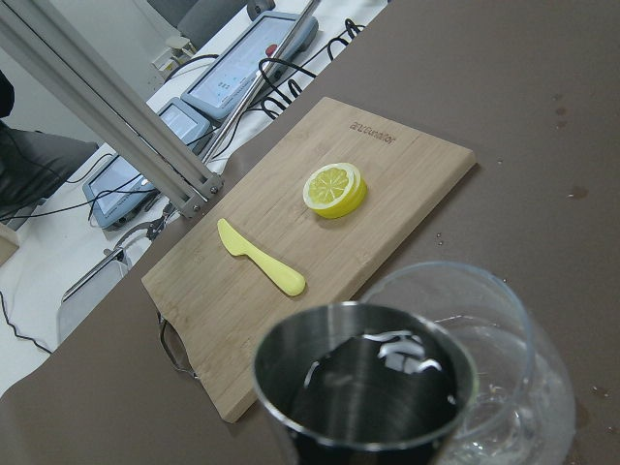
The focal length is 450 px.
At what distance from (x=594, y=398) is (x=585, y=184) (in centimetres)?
17.1

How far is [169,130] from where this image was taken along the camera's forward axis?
20.79 inches

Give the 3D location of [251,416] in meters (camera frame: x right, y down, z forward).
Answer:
(-0.051, 0.157, 0.391)

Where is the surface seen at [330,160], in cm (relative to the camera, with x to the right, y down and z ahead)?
(2.3, -8.4, 50.6)

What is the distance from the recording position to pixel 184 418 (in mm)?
423

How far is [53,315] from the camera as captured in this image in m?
0.826

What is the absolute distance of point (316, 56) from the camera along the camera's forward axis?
864 millimetres

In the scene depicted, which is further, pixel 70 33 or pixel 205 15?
pixel 205 15

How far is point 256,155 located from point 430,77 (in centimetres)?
24.0

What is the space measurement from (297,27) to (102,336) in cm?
64.3

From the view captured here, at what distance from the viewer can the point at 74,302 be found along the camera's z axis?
75.4 cm

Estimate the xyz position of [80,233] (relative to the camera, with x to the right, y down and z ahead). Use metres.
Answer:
(-0.484, -0.003, 0.950)

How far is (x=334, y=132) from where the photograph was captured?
1.745 ft

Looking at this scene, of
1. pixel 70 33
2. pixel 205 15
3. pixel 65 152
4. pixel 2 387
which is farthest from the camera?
pixel 205 15

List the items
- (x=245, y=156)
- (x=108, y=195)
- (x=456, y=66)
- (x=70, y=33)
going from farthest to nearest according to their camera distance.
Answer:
(x=108, y=195) > (x=245, y=156) > (x=456, y=66) > (x=70, y=33)

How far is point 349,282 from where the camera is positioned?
15.76 inches

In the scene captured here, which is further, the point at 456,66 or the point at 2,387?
the point at 2,387

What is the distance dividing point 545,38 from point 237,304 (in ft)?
1.399

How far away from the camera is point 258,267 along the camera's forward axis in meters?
0.464

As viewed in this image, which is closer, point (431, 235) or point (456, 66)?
point (431, 235)

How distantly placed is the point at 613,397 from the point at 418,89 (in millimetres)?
374

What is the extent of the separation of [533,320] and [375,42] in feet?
1.485

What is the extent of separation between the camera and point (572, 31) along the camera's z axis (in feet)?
1.523
